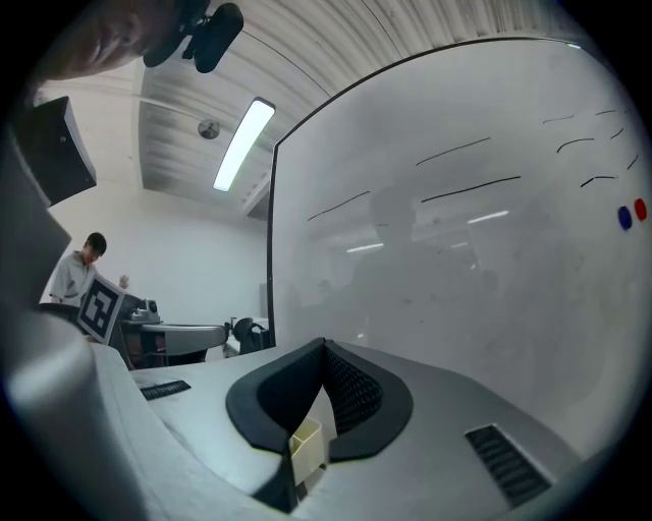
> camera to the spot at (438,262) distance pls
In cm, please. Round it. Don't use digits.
Fifteen centimetres.
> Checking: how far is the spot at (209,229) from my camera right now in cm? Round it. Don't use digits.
Two hundred eleven centimetres.
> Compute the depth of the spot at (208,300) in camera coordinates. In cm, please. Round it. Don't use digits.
One hundred ninety-two centimetres.
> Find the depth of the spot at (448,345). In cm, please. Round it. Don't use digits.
Thirteen centimetres.
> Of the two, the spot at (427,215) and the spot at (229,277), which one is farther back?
The spot at (229,277).
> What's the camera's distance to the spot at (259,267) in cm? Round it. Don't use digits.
Two hundred sixty-one centimetres.
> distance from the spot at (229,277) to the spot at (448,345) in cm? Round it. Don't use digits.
Two hundred sixty-nine centimetres.
